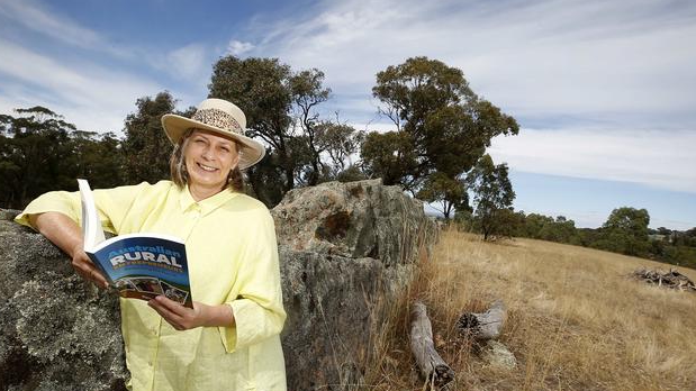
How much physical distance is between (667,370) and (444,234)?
4.12 meters

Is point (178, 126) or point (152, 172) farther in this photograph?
point (152, 172)

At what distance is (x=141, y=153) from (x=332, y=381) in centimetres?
2136

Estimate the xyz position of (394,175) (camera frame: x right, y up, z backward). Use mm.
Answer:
(2313, 984, -19956)

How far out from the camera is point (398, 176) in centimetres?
2019

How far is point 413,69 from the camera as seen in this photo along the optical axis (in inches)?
773

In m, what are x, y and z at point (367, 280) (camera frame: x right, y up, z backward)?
(0.16, -0.70, -3.29)

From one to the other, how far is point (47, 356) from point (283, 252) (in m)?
1.25

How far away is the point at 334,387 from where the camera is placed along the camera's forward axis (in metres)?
2.62

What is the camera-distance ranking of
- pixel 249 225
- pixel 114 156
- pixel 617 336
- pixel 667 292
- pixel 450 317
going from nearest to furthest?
pixel 249 225 < pixel 450 317 < pixel 617 336 < pixel 667 292 < pixel 114 156

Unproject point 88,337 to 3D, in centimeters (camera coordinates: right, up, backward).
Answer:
(-97, -53, -150)

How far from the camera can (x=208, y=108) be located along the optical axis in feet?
5.94

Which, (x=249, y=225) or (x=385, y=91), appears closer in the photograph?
(x=249, y=225)

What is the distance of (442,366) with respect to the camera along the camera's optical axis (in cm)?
328

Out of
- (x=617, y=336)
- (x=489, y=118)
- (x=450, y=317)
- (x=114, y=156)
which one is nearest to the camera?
(x=450, y=317)

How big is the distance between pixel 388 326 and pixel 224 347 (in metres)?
2.23

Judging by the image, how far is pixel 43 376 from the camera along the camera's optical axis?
1.38 meters

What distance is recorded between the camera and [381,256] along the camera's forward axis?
467 cm

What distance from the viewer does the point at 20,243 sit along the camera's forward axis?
143cm

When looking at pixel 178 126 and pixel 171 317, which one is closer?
pixel 171 317

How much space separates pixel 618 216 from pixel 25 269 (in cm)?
6451

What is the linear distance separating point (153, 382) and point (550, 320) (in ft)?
20.2

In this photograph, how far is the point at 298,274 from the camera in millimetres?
2425
